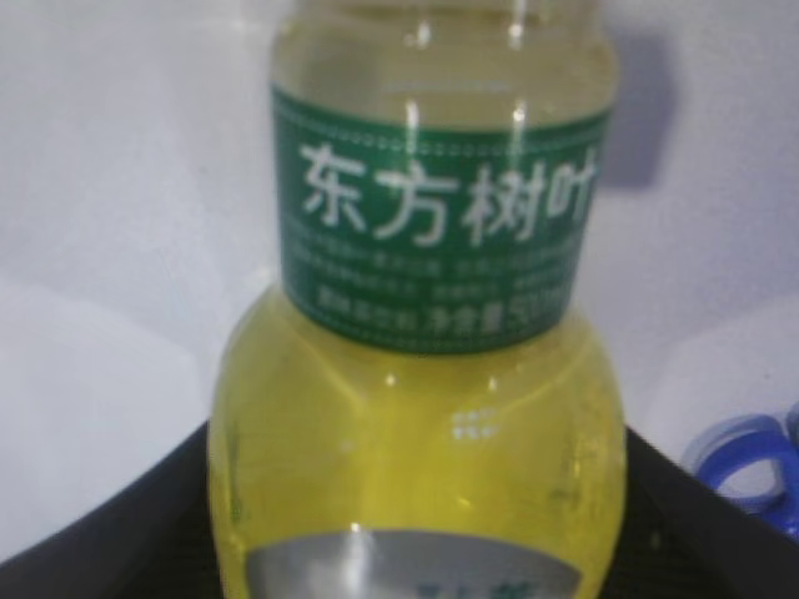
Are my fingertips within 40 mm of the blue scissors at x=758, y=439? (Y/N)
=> N
